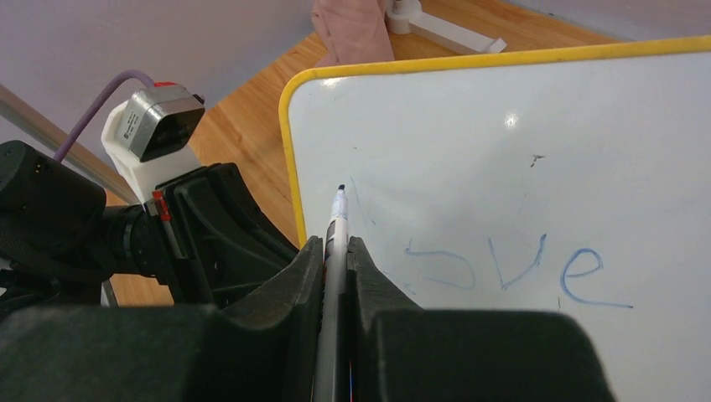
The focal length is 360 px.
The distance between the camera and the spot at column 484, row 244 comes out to 194 mm.
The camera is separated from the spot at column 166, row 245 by 232 mm.
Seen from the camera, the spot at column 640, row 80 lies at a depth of 147 mm.
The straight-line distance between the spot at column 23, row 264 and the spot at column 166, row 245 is 90 mm.
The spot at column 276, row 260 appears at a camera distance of 242 mm.
